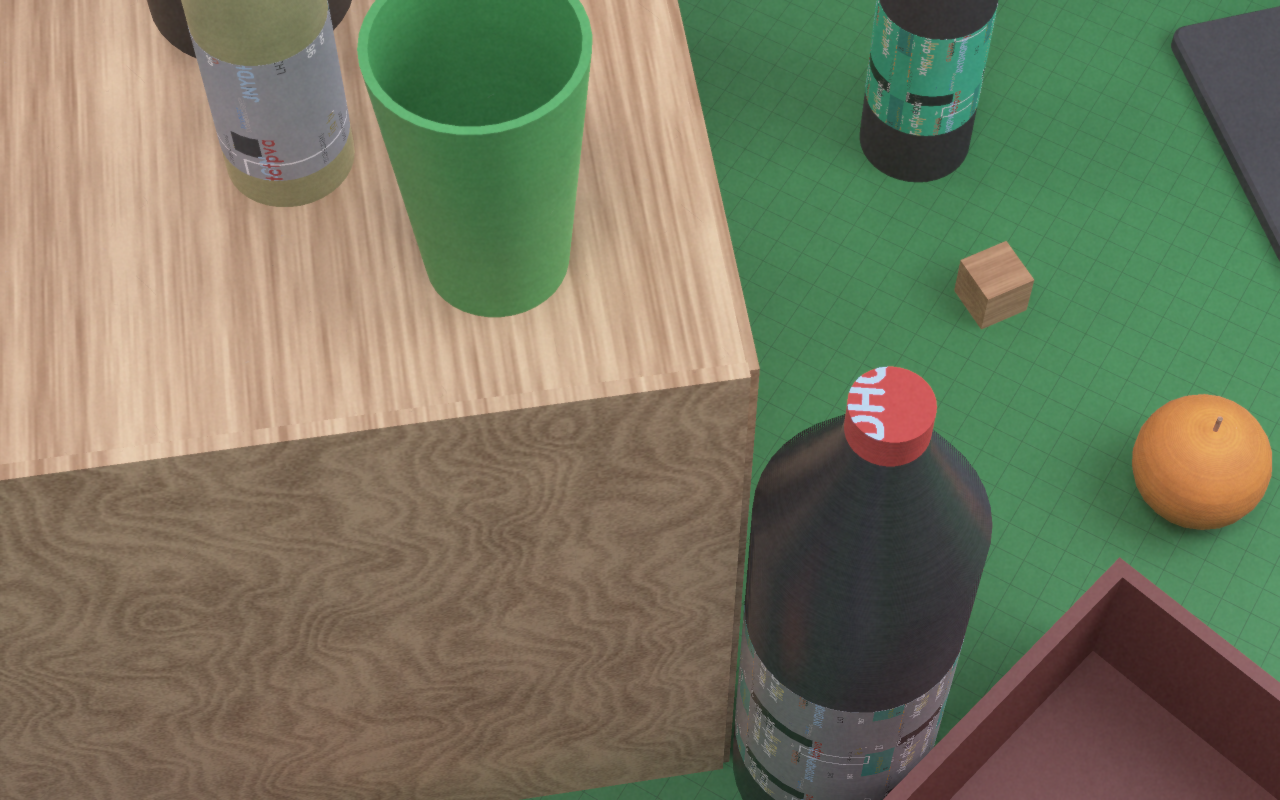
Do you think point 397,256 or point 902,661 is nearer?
point 397,256

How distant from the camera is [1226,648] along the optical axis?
36.99 inches

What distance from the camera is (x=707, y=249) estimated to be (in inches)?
29.07

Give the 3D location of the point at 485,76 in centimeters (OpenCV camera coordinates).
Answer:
(-5.0, -10.4, 69.8)

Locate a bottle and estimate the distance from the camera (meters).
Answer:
(856,597), 0.771 meters

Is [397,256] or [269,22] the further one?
[397,256]

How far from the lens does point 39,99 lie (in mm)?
774

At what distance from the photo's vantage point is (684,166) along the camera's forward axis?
2.484 feet

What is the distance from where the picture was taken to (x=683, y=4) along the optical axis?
1.238m

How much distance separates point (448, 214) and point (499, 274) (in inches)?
1.46

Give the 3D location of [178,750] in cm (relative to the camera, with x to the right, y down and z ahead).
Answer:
(-18.7, 14.2, 88.5)

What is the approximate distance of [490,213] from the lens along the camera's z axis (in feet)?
2.181

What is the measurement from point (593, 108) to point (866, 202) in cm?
41.7

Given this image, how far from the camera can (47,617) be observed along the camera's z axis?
2.536 feet

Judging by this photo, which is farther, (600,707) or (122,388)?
(600,707)

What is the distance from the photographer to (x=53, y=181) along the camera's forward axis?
0.755 metres

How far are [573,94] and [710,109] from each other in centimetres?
56.9

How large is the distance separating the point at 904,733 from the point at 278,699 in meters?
0.249
